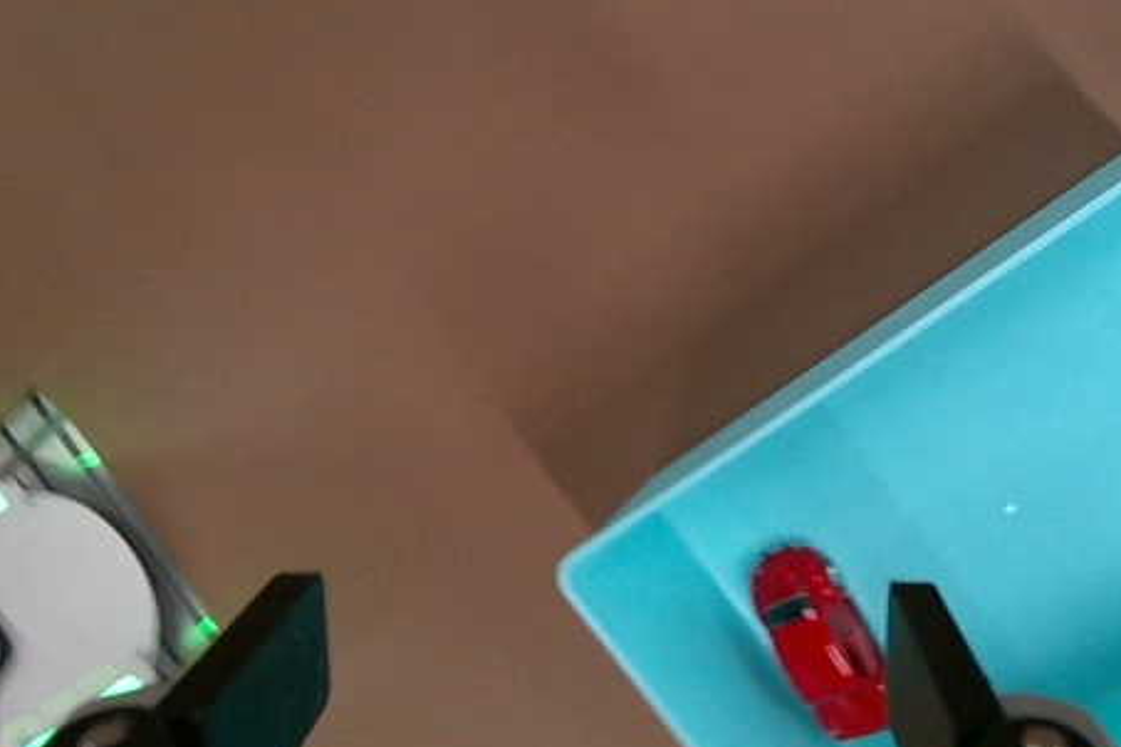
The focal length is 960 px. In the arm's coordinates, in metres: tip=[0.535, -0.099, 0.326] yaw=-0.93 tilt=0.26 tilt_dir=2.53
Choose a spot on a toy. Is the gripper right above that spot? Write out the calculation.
Toy: pixel (820, 636)
Where the gripper would land: (810, 248)
Gap right in the picture ≈ 0.013 m
Gap up in the picture ≈ -0.183 m
Picture right, in the arm's axes = (cos(yaw), sin(yaw)) = (cos(-0.93), sin(-0.93)) = (0.598, -0.802)
Picture up, in the arm's axes = (-sin(yaw), cos(yaw)) = (0.802, 0.598)
Move = gap right × picture right + gap up × picture up = 0.013 × (0.598, -0.802) + (-0.183) × (0.802, 0.598) = (-0.139, -0.120) m
New position = tip + move = (0.535, -0.099) + (-0.139, -0.120) = (0.396, -0.219) m
Length of the move = √((-0.139)² + (-0.120)²) = 0.184 m
Lined up (within 0.02 m)? 0.184 ≥ 0.02, so no
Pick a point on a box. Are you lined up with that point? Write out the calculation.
Box: pixel (1043, 399)
Where the gripper would land: (810, 248)
Gap right in the picture ≈ 0.113 m
Gap up in the picture ≈ -0.068 m
Picture right, in the arm's axes = (cos(yaw), sin(yaw)) = (cos(-0.93), sin(-0.93)) = (0.598, -0.802)
Picture up, in the arm's axes = (-sin(yaw), cos(yaw)) = (0.802, 0.598)
Move = gap right × picture right + gap up × picture up = 0.113 × (0.598, -0.802) + (-0.068) × (0.802, 0.598) = (0.013, -0.131) m
New position = tip + move = (0.535, -0.099) + (0.013, -0.131) = (0.548, -0.230) m
Length of the move = √(0.013² + (-0.131)²) = 0.132 m
Lined up (within 0.02 m)? 0.132 ≥ 0.02, so no
